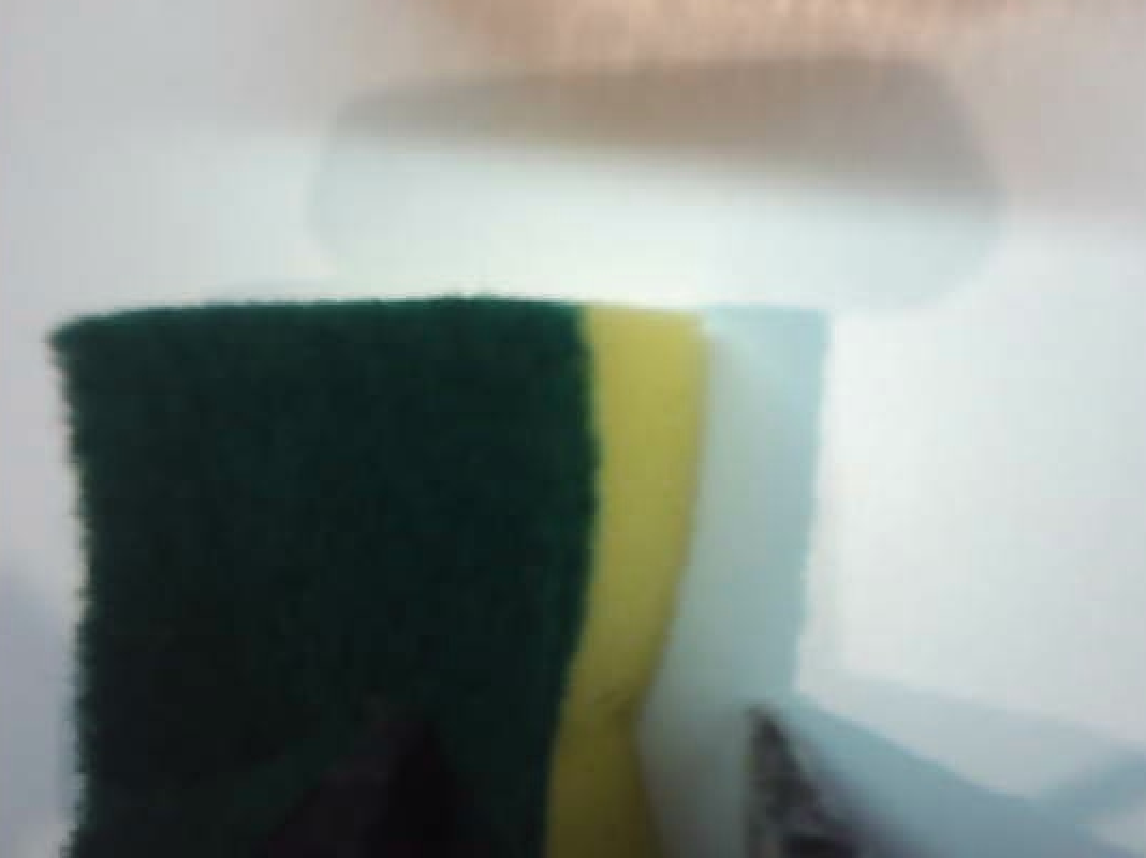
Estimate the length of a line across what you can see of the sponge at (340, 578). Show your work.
Real size: about 6.7 cm
Endpoints: (86, 578), (677, 578)
Size in the image = 677 - 86 = 591 px
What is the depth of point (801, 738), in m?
0.102
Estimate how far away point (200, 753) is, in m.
0.105
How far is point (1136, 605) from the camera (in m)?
0.088
